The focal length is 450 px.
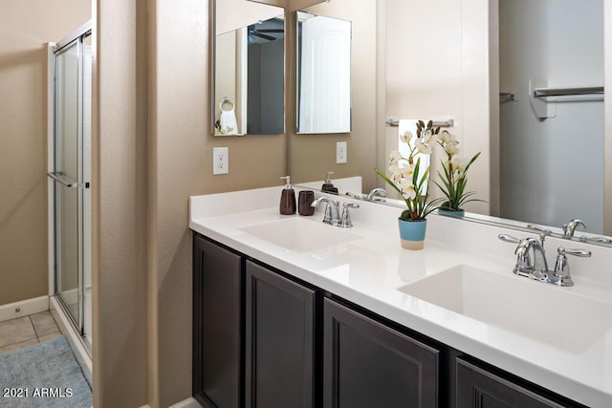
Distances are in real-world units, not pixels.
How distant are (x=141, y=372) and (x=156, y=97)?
3.72 ft

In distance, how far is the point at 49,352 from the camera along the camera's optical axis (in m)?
2.52

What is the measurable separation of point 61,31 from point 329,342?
109 inches

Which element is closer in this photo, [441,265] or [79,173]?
[441,265]

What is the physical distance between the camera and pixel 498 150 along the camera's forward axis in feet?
4.68

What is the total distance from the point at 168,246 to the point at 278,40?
3.52 ft

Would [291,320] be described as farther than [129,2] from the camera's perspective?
No

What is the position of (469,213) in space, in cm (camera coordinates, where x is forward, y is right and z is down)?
(150, 54, 3)

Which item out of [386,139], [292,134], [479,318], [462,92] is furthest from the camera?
[292,134]

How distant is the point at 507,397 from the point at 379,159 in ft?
3.76

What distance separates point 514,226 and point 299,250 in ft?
2.86

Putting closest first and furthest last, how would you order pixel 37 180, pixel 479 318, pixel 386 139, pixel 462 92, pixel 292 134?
pixel 479 318 < pixel 462 92 < pixel 386 139 < pixel 292 134 < pixel 37 180

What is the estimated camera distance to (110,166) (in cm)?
174

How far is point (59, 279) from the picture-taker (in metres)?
3.01

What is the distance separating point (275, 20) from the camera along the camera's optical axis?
6.94 ft

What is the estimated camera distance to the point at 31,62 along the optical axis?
9.30 ft

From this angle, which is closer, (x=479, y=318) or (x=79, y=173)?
(x=479, y=318)

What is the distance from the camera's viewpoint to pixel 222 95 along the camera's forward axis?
1944 millimetres

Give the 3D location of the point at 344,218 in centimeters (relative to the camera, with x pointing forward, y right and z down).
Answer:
(183, 16, 6)

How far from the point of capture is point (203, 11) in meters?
1.85

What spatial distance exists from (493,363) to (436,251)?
663 mm

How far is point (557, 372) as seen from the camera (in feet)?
2.43

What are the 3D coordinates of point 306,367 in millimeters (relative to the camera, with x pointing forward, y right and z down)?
(1292, 1, 464)
